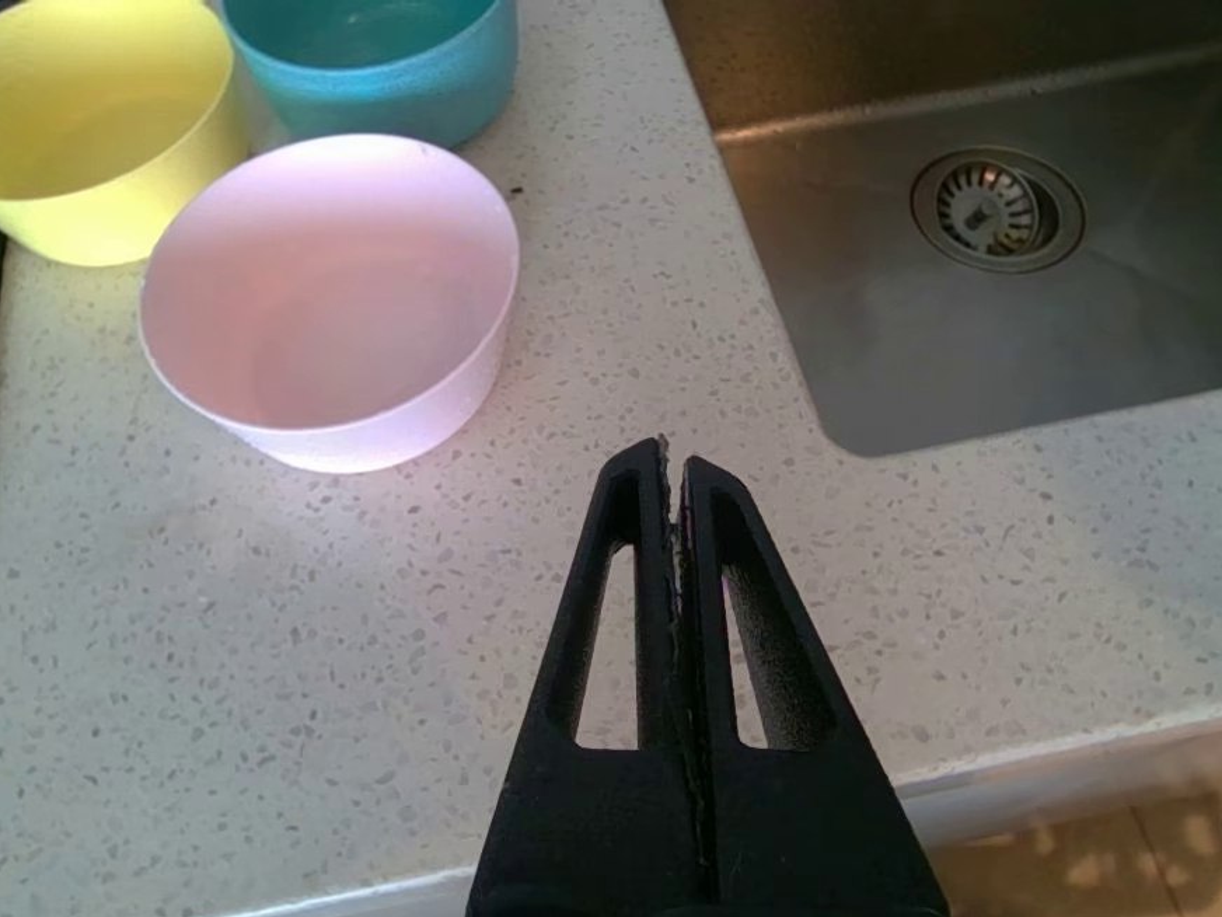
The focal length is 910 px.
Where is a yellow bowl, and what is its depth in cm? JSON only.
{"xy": [76, 128], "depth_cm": 37.2}
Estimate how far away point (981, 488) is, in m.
0.290
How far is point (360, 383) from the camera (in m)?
0.313
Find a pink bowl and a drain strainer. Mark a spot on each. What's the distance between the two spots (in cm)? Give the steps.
Pink bowl: at (338, 261), depth ≈ 32.4 cm
Drain strainer: at (998, 205), depth ≈ 64.8 cm
Difference across the image ≈ 41.0 cm
Depth difference = 64.8 - 32.4 = 32.4 cm
Total distance = sqrt(difference across the image^2 + depth difference^2) = sqrt(41.0^2 + 32.4^2) = 52.3 cm
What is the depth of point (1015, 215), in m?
0.642
